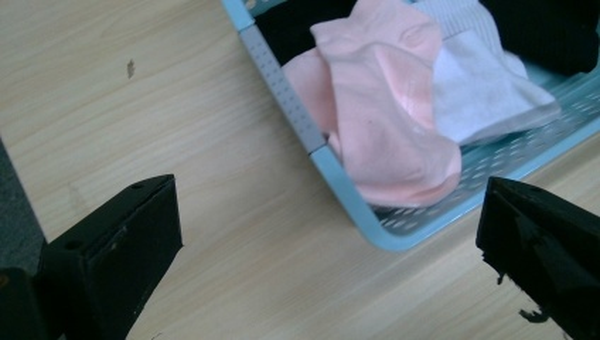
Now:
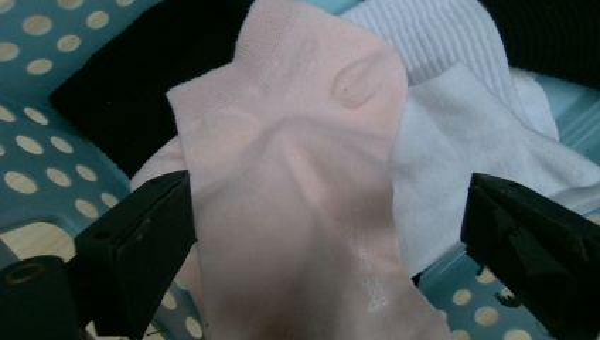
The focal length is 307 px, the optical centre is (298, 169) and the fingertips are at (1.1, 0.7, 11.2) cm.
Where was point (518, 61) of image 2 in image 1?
[509, 45]
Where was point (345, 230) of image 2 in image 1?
[402, 100]
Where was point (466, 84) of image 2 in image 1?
[473, 39]
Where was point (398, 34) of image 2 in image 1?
[438, 18]
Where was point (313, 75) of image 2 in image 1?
[392, 27]
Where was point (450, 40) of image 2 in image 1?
[467, 23]
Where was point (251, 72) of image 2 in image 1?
[359, 20]
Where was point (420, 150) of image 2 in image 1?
[447, 77]
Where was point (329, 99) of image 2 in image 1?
[397, 41]
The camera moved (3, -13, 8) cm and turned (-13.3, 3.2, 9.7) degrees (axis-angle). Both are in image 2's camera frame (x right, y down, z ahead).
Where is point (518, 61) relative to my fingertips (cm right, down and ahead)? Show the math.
In image 1: (509, 45)
Lens distortion: small
Corrected for the turn = (509, 45) rotated by (13.3, -3.2, -9.7) degrees = (481, -80)
Parallax in y = -80 - 61 = -141 px
Pixels from centre = -80 - 169 = -249 px
Depth = (focal length * move down - pixels from centre * move ahead) / parallax = (307 * (-13) - (-249) * 8) / (-141) = (-3991 - (-1992)) / (-141) = -1999 / (-141) = 14.2 cm
Right of the camera = (x - centre x) * depth / focal length = (518 - 298) * 14.2 / 307 = 10.2 cm
Down from the camera = (y - centre y) * depth / focal length = (61 - 169) * 14.2 / 307 = -5.0 cm
Offset = (right, down, depth) - fingertips = (10.2, -5.0, 14.2) - (1.1, 0.7, 11.2) = (9.1, -5.7, 3.0) cm
Between the fingers? no
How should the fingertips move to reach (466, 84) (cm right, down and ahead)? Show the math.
In image 1: (473, 39)
Lens distortion: small
Corrected for the turn = (473, 39) rotated by (13.3, -3.2, -9.7) degrees = (442, -82)
Parallax in y = -82 - 84 = -166 px
Pixels from centre = -82 - 169 = -251 px
Depth = (focal length * move down - pixels from centre * move ahead) / parallax = (307 * (-13) - (-251) * 8) / (-166) = (-3991 - (-2008)) / (-166) = -1983 / (-166) = 11.9 cm
Right of the camera = (x - centre x) * depth / focal length = (466 - 298) * 11.9 / 307 = 6.5 cm
Down from the camera = (y - centre y) * depth / focal length = (84 - 169) * 11.9 / 307 = -3.3 cm
Offset = (right, down, depth) - fingertips = (6.5, -3.3, 11.9) - (1.1, 0.7, 11.2) = (5.4, -4.0, 0.7) cm
Between the fingers? no
